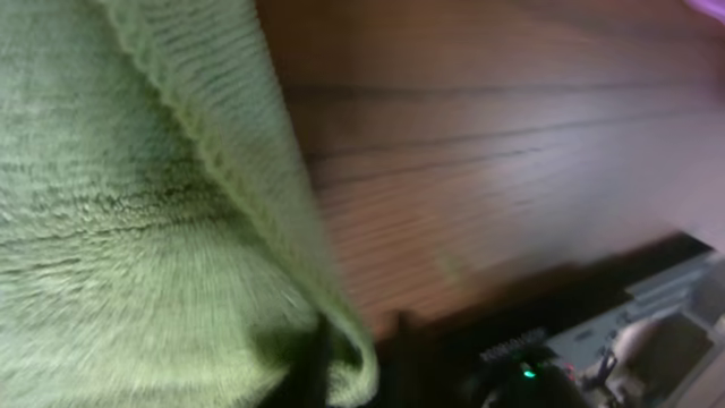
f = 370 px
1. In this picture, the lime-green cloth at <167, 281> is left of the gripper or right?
left
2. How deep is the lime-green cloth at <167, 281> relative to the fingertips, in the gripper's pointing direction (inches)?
0.7
